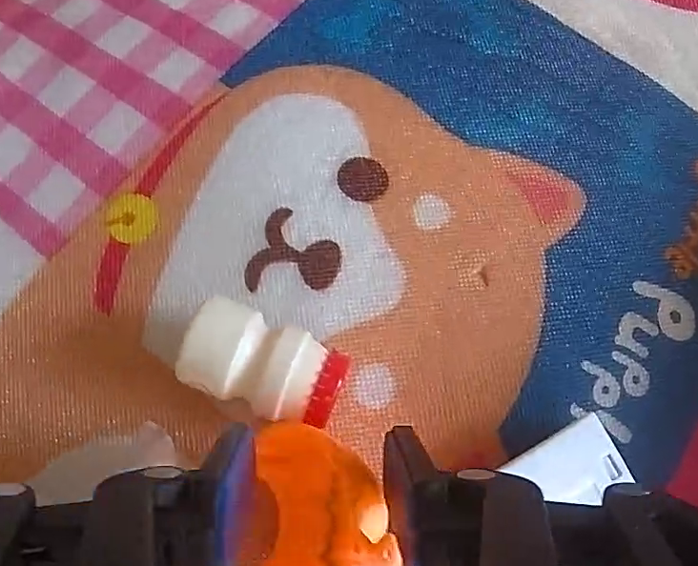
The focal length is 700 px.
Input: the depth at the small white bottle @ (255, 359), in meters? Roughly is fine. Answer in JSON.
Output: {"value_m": 0.18}
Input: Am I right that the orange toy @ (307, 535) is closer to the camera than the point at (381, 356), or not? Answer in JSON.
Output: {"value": true}
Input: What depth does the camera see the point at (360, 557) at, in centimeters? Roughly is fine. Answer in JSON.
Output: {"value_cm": 13}
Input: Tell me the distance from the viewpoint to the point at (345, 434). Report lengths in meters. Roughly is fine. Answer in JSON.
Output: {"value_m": 0.20}
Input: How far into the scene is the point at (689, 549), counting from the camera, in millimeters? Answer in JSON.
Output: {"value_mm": 78}
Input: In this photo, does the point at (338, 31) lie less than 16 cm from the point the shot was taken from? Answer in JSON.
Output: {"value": false}
